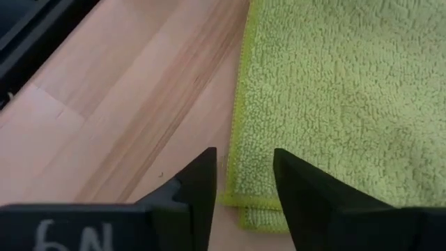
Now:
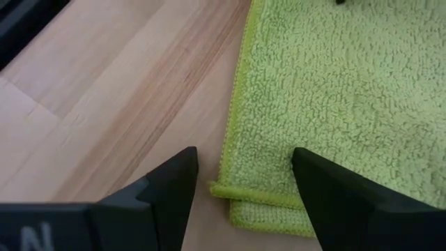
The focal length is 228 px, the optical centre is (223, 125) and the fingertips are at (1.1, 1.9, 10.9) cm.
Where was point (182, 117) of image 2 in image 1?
[191, 118]
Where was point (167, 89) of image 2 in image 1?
[179, 91]
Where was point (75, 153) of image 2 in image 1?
[102, 150]
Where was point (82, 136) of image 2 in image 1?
[106, 135]
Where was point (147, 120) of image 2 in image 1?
[161, 118]
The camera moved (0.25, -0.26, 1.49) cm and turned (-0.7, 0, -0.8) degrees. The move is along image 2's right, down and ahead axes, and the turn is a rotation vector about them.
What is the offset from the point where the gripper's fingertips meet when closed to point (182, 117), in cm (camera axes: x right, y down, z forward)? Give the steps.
In image 1: (191, 118)
Lens distortion: small
Without the rotation = (191, 118) rotated by (0.7, 0, 0.8) degrees = (191, 115)
Shift in x = 191 - 182 = 9 px, too small to triangulate
Depth by eye ≈ 10.4 cm
Right of the camera = (x - centre x) · depth / focal length = (182 - 223) · 10.4 / 228 = -1.9 cm
Down from the camera = (y - centre y) · depth / focal length = (117 - 125) · 10.4 / 228 = -0.4 cm
Offset = (right, down, depth) - fingertips = (-1.9, -0.4, 10.4) - (1.1, 1.9, 10.9) = (-3.0, -2.3, -0.5) cm
Between the fingers? no
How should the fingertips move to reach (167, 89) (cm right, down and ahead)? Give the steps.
In image 1: (179, 91)
Lens distortion: small
Without the rotation = (179, 91) rotated by (0.7, 0, 0.8) degrees = (179, 88)
Shift in x = 179 - 167 = 12 px
Pixels from centre = 179 - 223 = -44 px
Depth = (focal length · move right - pixels from centre · move ahead) / shift = (228 · 0.25 - (-44) · 1.49) / 12 = (57 - (-65.56)) / 12 = 122.56 / 12 = 10.2 cm
Right of the camera = (x - centre x) · depth / focal length = (167 - 223) · 10.2 / 228 = -2.5 cm
Down from the camera = (y - centre y) · depth / focal length = (89 - 125) · 10.2 / 228 = -1.6 cm
Offset = (right, down, depth) - fingertips = (-2.5, -1.6, 10.2) - (1.1, 1.9, 10.9) = (-3.6, -3.5, -0.7) cm
Between the fingers? no
